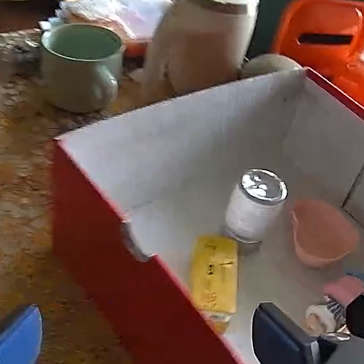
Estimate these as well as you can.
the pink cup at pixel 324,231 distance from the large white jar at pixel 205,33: 23.5 centimeters
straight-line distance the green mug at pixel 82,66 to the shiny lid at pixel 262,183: 21.0 centimeters
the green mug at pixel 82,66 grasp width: 8.4 centimeters
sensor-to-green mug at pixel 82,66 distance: 45.8 centimeters
